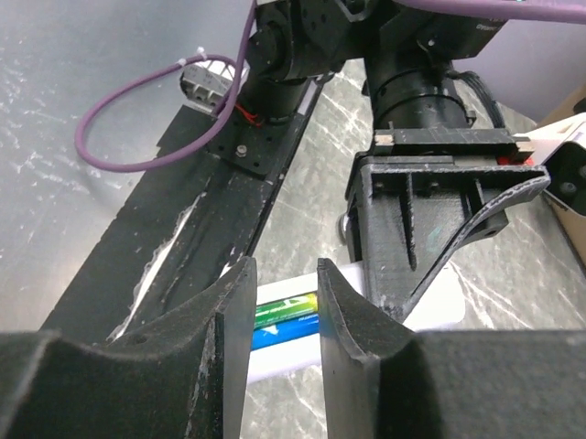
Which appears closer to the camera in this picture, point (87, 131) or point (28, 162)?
point (28, 162)

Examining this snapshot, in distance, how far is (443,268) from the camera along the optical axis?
20.9 centimetres

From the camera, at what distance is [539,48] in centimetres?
59.3

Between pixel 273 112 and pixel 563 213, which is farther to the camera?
pixel 563 213

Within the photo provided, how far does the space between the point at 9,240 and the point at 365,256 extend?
0.953ft

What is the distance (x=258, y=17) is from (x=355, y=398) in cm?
37.2

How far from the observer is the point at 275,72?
14.45 inches

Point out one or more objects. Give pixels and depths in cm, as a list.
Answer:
- batteries (283, 320): 19.2 cm

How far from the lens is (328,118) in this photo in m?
0.501

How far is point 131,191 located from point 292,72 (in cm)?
18.4

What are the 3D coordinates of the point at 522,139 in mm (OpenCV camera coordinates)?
(125, -44, 212)

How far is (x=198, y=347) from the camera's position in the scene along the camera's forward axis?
7.2cm

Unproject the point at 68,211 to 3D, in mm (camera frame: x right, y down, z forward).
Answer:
(-194, -7, 345)

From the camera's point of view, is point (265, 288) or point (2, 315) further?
point (2, 315)

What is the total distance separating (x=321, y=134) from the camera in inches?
19.10

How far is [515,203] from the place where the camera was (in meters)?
0.212

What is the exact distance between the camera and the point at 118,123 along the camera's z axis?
401 mm

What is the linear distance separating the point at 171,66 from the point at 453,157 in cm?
35.5
